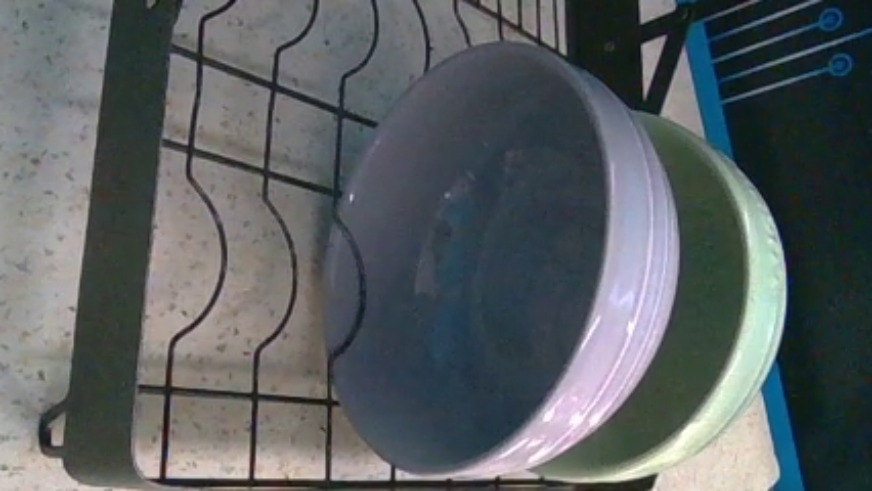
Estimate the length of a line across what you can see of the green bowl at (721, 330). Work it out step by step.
Real span ≈ 12.3 cm
Edges: (636, 478), (728, 159)
Apparent span = sqrt((728 - 636)^2 + (478 - 159)^2) = 332 px
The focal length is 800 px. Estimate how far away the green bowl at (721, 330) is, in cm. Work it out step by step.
Distance from the camera = focal length * real span / apparent span = 800 * 12.3 / 332 = 29.6 cm
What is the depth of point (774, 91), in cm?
66.8
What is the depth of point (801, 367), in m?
0.70
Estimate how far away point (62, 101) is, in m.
0.29
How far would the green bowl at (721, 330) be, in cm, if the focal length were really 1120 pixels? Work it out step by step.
Distance from the camera = focal length * real span / apparent span = 1120 * 12.3 / 332 = 41.5 cm
